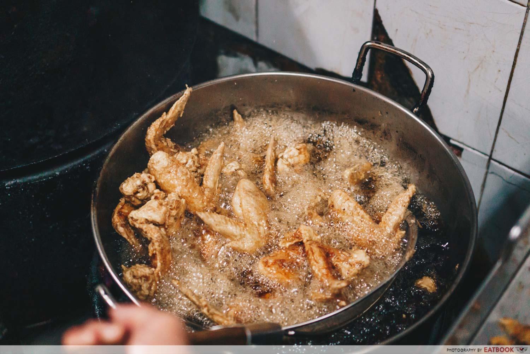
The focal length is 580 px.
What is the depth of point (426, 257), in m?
0.659
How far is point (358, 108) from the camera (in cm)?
75.6
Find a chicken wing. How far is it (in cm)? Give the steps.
Pixel: (318, 261)
Endpoints: (261, 258), (364, 267)
Size in the image = sqrt((364 - 261)**2 + (267 - 258)**2) = 103 px
True size ~ 11.0 cm
Depth = focal length * true size / size in the image = 580 * 11.0 / 103 = 61.9 cm
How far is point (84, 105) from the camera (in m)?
0.713
